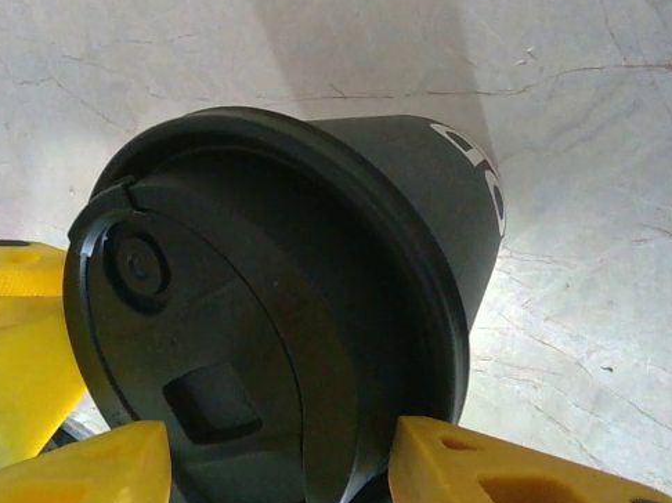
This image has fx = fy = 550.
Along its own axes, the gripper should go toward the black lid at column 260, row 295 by 0 inches to the left and 1 inch up.
